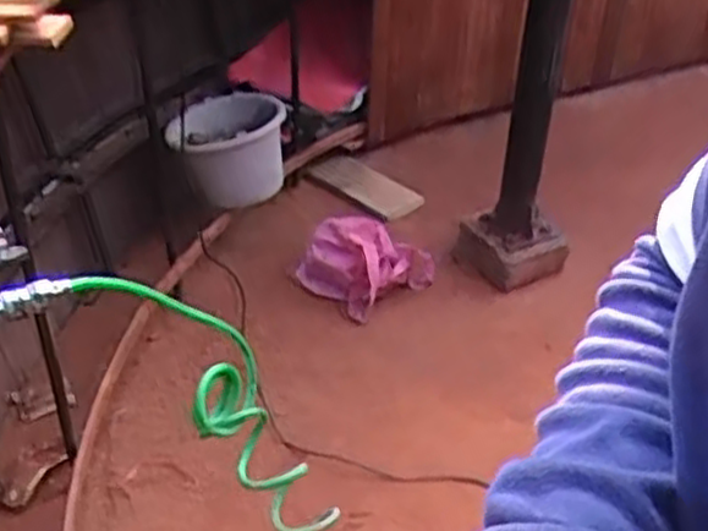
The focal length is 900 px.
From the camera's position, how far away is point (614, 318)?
0.40m

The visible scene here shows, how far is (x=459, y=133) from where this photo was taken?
2.29 m

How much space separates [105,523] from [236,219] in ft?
2.40

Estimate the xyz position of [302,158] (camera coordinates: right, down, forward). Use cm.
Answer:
(-12.1, -25.2, 211.2)

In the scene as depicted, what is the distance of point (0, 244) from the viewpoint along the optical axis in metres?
0.70

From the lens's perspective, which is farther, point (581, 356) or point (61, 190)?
point (61, 190)

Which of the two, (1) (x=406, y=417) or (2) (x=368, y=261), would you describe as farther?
(2) (x=368, y=261)

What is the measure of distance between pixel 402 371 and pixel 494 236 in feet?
1.22

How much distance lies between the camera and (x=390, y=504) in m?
1.55

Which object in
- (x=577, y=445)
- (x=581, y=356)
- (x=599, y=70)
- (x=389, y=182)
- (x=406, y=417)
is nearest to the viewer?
(x=577, y=445)

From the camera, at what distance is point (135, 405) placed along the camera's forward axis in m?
1.69

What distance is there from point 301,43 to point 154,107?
35.9 cm

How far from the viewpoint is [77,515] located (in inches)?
58.70

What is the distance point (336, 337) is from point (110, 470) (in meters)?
0.51

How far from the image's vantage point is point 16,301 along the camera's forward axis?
65.5cm

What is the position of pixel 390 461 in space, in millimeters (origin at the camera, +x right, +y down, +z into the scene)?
(68, 362, 1654)

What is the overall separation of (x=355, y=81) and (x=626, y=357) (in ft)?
6.13

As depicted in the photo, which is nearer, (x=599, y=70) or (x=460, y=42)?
(x=460, y=42)

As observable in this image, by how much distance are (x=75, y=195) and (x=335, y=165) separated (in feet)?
2.00

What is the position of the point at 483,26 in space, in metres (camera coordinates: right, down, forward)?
(0.340, -0.626, 2.346)

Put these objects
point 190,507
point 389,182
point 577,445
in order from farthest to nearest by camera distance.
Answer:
1. point 389,182
2. point 190,507
3. point 577,445

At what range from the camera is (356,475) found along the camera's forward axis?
1618mm

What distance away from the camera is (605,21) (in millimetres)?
2502
